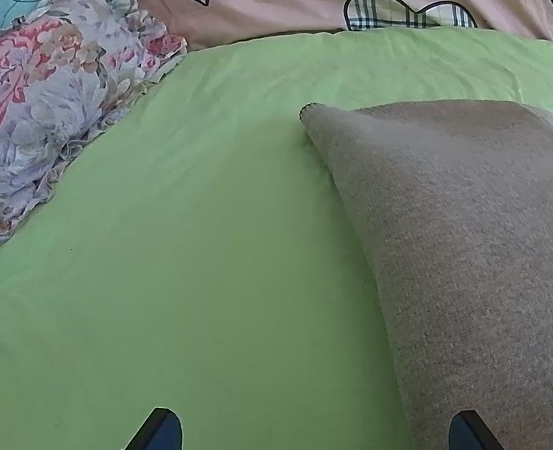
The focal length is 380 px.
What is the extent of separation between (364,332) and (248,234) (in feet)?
0.364

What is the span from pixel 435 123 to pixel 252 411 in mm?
238

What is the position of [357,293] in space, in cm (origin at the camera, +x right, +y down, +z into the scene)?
(4.5, 3.8, 20.8)

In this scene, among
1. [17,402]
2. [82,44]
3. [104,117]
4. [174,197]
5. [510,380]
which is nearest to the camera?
[510,380]

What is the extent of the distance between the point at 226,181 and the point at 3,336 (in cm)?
22.5

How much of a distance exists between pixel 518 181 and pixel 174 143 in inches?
12.79

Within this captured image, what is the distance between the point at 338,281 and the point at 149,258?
139mm

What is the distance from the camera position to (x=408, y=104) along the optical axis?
31.2cm

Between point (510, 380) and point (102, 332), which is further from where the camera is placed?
point (102, 332)

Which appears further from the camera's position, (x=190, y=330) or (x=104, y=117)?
(x=104, y=117)

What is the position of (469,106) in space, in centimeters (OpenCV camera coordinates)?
(15.5, -10.7, 28.0)

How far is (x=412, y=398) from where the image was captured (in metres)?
0.127

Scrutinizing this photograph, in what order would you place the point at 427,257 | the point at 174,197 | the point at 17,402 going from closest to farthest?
the point at 427,257
the point at 17,402
the point at 174,197

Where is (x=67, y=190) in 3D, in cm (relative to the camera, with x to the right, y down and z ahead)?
(-23.5, -4.9, 38.4)

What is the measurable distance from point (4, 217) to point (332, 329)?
0.392 m

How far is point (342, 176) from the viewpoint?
24.4cm

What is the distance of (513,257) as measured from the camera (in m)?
0.141

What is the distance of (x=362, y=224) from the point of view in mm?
206

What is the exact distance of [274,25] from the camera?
52.9 cm

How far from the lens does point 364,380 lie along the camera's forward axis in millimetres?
167

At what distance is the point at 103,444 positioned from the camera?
0.541ft

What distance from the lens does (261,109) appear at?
398 millimetres

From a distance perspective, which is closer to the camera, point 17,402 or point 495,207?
point 495,207
